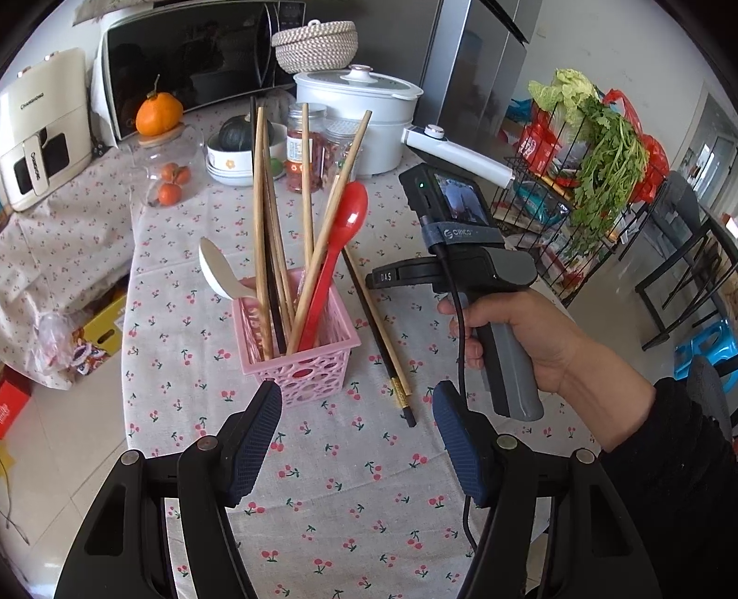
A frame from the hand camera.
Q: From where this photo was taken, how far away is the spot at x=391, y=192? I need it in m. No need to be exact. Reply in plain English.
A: The range from the camera to the spot at x=391, y=192 is 0.49 meters.
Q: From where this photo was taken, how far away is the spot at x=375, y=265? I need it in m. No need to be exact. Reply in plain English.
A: The range from the camera to the spot at x=375, y=265 is 0.37 meters.
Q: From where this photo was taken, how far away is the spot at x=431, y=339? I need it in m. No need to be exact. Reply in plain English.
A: The range from the camera to the spot at x=431, y=339 is 0.31 meters.
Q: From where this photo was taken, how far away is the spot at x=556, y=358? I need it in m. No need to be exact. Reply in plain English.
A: The range from the camera to the spot at x=556, y=358 is 0.17 meters.
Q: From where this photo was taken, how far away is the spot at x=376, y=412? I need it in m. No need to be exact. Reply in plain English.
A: The range from the camera to the spot at x=376, y=412 is 0.25 meters.
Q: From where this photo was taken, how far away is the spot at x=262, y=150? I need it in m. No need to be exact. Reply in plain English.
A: The range from the camera to the spot at x=262, y=150 is 0.16 meters.
